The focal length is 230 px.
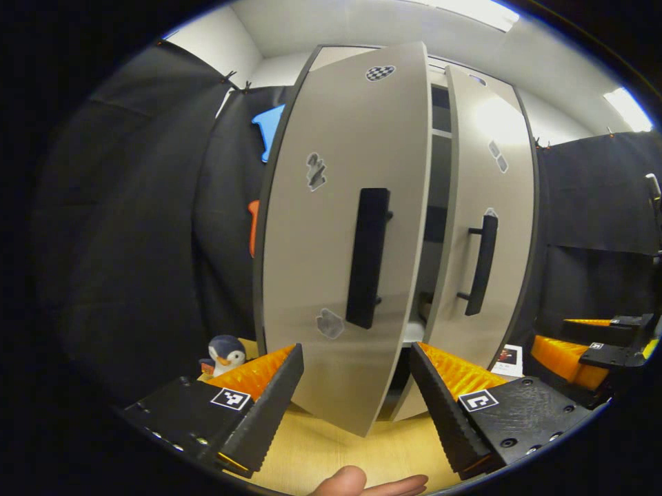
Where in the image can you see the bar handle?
(367, 258)

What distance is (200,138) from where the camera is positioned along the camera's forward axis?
0.695 metres

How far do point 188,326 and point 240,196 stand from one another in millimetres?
631

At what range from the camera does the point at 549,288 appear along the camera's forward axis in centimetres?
75.6

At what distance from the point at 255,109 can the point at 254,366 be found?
1068mm

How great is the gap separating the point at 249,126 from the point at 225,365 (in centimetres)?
97.6

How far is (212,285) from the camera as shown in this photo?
31.22 inches

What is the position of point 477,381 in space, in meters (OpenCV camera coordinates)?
(0.069, 0.077, 0.072)

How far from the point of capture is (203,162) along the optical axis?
74.6 cm

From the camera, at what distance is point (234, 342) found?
0.474 meters

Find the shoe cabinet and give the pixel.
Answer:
(408, 227)

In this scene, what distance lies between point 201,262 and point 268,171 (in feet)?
2.175

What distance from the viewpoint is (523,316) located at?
31.26 inches

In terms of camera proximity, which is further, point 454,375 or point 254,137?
point 254,137

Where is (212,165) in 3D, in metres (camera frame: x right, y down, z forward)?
(-0.499, -0.377, 0.756)

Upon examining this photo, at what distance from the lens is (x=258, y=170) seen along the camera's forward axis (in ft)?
2.599

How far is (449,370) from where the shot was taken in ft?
0.298

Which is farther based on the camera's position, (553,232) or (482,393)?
(553,232)

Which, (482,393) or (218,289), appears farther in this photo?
(218,289)
